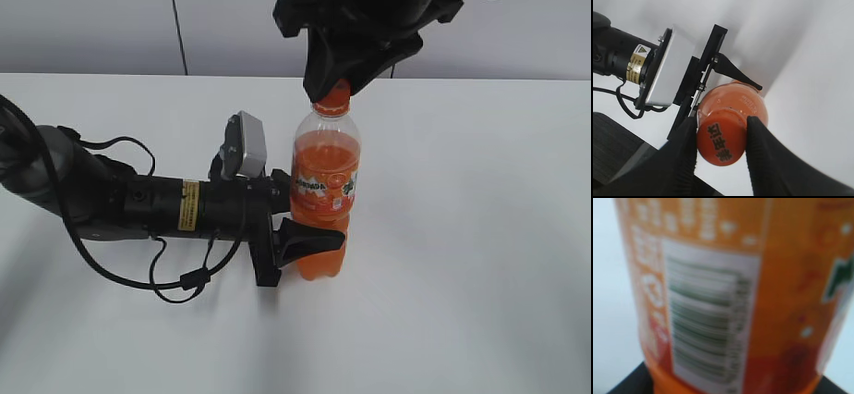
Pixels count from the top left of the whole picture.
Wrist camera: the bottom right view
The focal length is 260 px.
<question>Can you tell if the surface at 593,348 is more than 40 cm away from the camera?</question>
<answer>no</answer>
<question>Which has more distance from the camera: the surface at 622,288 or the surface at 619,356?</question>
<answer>surface at 622,288</answer>
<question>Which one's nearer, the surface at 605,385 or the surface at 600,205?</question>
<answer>surface at 605,385</answer>
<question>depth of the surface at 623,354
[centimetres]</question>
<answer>22.2</answer>
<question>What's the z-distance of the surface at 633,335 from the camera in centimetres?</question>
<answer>23.9</answer>
